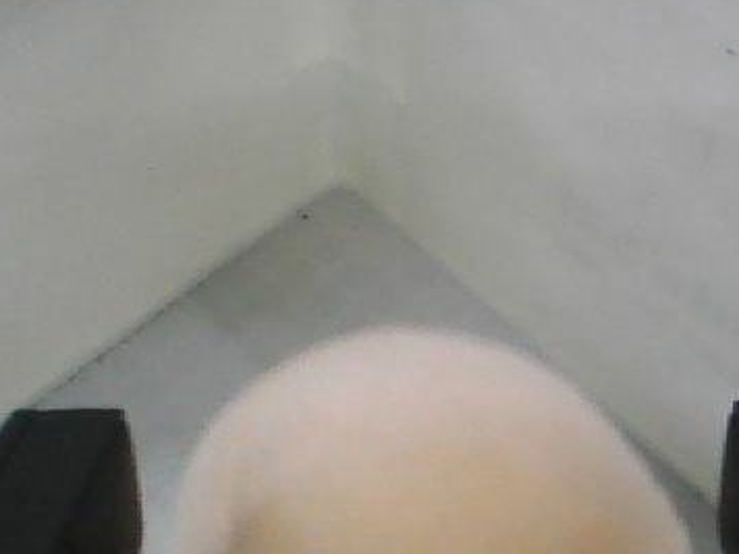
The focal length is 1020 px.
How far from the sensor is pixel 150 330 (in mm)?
397

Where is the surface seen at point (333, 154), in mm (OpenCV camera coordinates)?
(-15, -51, 422)

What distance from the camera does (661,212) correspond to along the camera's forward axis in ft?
0.93

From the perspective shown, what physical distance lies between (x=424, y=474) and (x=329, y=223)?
30.4 centimetres

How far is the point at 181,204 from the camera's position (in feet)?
1.23

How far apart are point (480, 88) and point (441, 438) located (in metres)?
0.21

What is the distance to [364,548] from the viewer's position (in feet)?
0.38

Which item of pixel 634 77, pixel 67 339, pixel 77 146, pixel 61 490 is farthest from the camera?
pixel 67 339

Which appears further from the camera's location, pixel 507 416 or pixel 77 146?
pixel 77 146

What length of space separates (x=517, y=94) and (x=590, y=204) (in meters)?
0.04

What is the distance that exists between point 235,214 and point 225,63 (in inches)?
3.09

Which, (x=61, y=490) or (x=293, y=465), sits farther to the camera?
(x=293, y=465)

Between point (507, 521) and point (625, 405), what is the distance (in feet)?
0.80

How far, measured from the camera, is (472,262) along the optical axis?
39.0 centimetres

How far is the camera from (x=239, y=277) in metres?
0.41

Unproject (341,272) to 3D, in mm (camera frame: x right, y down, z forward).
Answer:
(-11, -2, 402)

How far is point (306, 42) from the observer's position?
36.2 cm

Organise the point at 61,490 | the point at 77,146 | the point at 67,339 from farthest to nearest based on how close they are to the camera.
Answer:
the point at 67,339 → the point at 77,146 → the point at 61,490

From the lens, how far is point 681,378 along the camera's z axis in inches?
12.56

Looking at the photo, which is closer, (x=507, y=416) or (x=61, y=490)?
(x=61, y=490)

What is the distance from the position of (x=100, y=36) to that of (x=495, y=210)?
0.466ft

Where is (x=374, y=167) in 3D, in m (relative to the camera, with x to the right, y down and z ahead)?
(0.002, -0.044, 0.406)

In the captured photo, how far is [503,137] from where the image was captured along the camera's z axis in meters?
0.32
